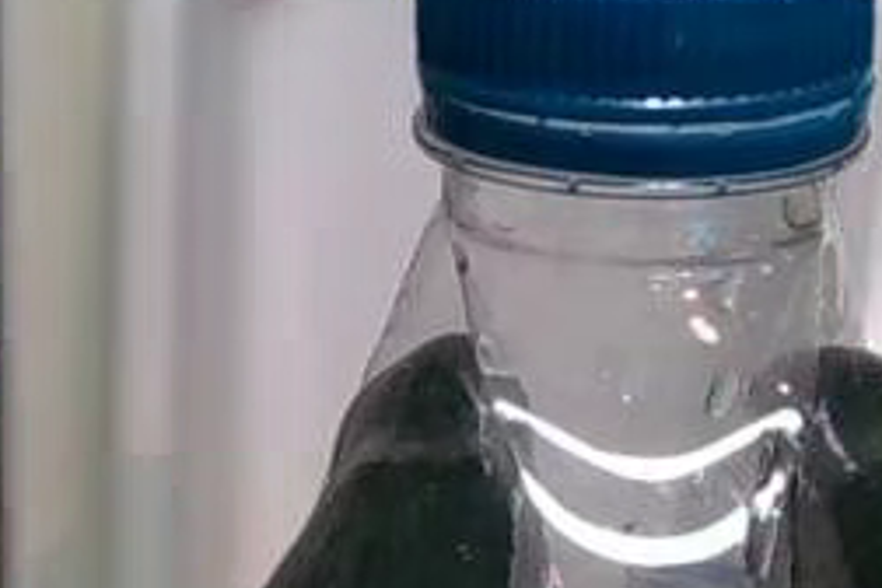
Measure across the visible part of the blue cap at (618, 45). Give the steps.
Physical size ≈ 2.6 cm
Edge pixels: (418, 45), (873, 45)
Apparent size = 873 - 418 = 455 px
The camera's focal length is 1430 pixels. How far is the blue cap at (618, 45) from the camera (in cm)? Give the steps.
Distance from the camera = focal length · physical size / apparent size = 1430 · 2.6 / 455 = 8.2 cm
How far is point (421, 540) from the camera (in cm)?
7.2
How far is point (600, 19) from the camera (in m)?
0.075
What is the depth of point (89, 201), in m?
0.330
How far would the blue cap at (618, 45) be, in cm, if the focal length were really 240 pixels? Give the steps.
Distance from the camera = focal length · physical size / apparent size = 240 · 2.6 / 455 = 1.4 cm
